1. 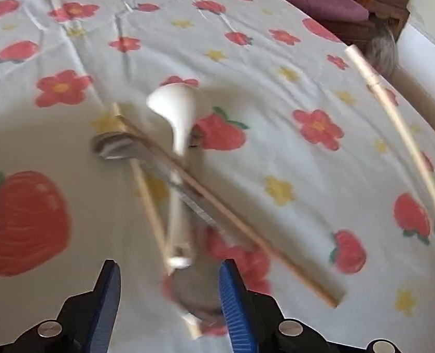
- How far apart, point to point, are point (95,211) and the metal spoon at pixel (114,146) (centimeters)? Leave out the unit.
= 5.6
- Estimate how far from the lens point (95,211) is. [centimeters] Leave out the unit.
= 19.2
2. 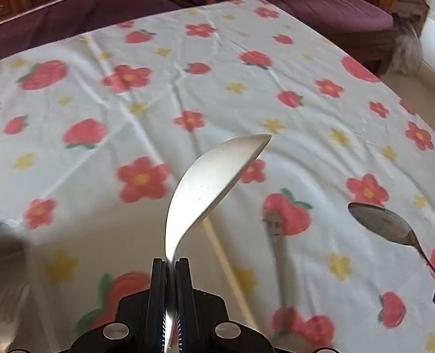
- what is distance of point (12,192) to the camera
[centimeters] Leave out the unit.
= 28.3
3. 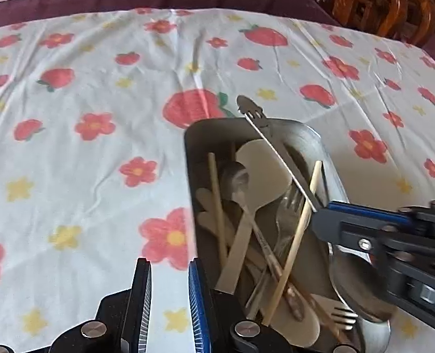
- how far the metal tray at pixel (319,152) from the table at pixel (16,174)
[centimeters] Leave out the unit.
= 28.0
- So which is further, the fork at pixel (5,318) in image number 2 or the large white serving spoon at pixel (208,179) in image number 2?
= fork
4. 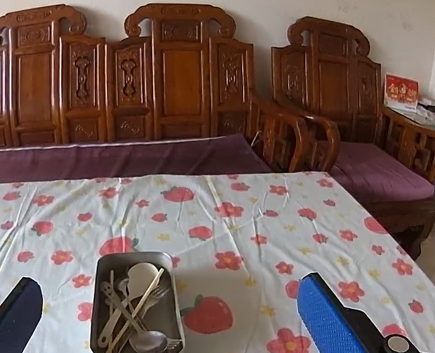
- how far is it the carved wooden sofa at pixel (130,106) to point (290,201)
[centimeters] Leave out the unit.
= 90.8
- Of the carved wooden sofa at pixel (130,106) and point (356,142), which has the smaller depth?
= carved wooden sofa at pixel (130,106)
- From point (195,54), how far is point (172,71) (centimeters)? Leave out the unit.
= 13.5
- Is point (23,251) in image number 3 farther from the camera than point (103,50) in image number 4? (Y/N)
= N
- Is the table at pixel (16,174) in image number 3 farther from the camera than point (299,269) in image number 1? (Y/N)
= Y
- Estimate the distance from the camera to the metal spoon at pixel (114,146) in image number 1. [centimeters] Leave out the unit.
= 22.5
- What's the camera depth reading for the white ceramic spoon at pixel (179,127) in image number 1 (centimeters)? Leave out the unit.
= 22.9
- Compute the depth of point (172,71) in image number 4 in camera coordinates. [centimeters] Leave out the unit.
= 140.0
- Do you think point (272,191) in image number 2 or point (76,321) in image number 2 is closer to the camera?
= point (76,321) in image number 2
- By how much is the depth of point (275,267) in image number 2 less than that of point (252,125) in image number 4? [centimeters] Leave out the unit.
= 122.0
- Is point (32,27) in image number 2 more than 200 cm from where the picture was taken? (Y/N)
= N
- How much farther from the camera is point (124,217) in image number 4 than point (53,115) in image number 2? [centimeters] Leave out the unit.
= 31.9
